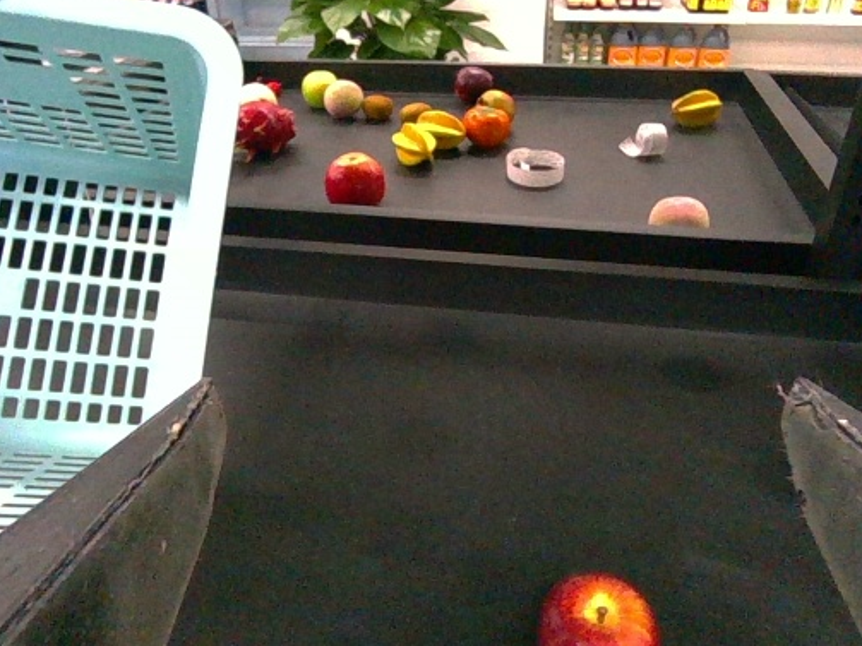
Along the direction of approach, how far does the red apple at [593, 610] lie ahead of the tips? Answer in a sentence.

Only counting the approach direction, the red apple at [593, 610] is forward of the fingertip plane by 19.5 cm.

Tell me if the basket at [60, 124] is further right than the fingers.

nope

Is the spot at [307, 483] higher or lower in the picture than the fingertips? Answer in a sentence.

The spot at [307, 483] is lower in the picture.

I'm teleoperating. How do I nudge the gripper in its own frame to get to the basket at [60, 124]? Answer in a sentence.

Measured from the fingertips in the tool frame, the basket at [60, 124] lies 23.8 cm to the left, 7.5 cm down and 32.0 cm forward.

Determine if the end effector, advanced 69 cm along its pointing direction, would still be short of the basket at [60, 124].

nope

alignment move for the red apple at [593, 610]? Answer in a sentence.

For a straight-on approach to the red apple at [593, 610], shift the end effector 9.9 cm to the right and 37.3 cm down.

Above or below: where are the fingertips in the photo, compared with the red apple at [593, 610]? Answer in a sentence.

The fingertips appear above the red apple at [593, 610] in the photo.

